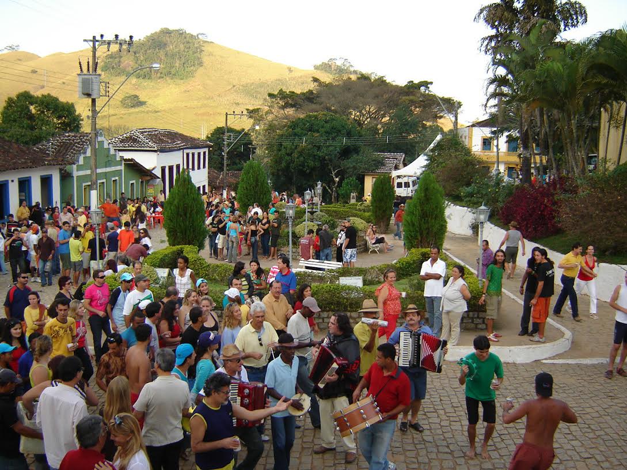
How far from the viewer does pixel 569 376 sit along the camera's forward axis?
9492 mm

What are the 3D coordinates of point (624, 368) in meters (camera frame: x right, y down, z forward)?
(4.85, 2.08, 9.73)

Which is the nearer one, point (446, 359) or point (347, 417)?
point (347, 417)

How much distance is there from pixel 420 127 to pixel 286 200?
31481mm

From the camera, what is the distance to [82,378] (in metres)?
7.20

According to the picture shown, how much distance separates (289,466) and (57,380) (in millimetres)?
2694

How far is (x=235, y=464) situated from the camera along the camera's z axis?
21.5 ft

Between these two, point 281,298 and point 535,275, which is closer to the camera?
point 281,298

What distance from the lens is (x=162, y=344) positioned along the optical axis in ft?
26.3

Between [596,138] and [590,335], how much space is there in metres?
21.9

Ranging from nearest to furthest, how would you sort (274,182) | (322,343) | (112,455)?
(112,455), (322,343), (274,182)

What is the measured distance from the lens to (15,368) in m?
6.86

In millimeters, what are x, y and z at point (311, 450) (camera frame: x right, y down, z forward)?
(-20, 2459, 7148)

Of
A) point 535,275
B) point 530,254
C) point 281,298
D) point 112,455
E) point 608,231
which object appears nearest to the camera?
point 112,455

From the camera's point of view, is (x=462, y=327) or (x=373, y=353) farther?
(x=462, y=327)

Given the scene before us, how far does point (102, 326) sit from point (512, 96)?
19568 mm

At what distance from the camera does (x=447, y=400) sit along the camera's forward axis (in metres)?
8.64

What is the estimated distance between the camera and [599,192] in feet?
51.1

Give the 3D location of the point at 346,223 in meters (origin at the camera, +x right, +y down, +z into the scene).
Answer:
(0.93, -0.31, 17.33)

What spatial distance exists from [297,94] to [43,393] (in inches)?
2430

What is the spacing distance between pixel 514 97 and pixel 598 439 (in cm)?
1829

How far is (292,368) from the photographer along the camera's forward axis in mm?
6422

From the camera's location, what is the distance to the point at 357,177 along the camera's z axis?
50.1 metres
